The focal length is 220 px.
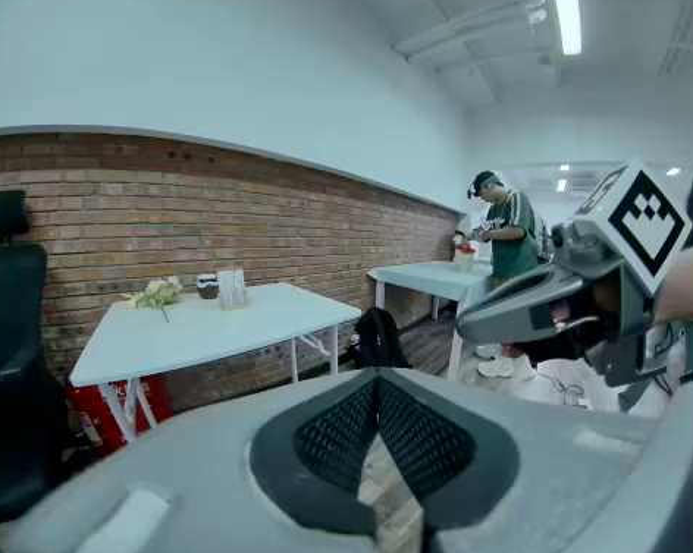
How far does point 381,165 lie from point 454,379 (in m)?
1.665

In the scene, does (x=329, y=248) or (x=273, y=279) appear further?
(x=329, y=248)

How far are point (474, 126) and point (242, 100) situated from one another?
3.265 m

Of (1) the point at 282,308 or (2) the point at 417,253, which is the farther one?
(2) the point at 417,253

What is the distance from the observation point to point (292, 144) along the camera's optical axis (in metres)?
1.077

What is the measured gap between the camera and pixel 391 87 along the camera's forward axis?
1472mm

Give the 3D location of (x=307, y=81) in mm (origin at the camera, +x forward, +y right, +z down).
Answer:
(1038, -271, -1130)

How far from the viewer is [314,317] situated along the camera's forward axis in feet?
2.314

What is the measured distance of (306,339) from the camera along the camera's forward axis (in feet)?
3.344

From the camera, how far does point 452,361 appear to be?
4.489ft

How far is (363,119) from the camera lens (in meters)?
1.353

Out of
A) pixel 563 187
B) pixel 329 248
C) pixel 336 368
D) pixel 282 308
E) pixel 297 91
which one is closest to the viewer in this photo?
pixel 282 308

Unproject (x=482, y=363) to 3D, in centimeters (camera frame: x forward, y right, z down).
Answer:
(151.9, 106.3, 72.0)

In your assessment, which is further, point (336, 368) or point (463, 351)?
point (463, 351)

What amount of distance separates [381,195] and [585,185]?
3148mm

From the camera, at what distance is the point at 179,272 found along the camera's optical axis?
949mm

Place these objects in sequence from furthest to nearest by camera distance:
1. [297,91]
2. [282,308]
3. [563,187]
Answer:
[563,187] → [297,91] → [282,308]

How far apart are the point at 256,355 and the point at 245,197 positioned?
888 mm

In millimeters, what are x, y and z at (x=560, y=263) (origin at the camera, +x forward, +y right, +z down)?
(142, 187, -9)

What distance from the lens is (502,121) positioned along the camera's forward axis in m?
2.245

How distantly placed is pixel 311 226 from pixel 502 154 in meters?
2.913

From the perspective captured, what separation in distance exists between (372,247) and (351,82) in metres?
1.242

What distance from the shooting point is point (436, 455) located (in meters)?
0.066
